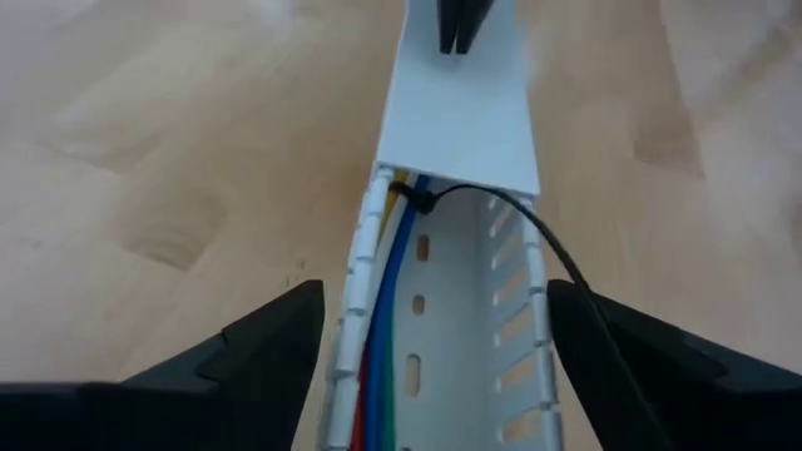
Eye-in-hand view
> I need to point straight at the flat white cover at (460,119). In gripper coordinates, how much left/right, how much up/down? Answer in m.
right by 0.008, up by 0.044
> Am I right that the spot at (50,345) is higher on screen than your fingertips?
No
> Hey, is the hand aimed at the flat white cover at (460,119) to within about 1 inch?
No
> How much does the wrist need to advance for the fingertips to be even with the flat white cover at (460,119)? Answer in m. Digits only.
0.040
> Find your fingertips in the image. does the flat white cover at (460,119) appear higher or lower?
Higher
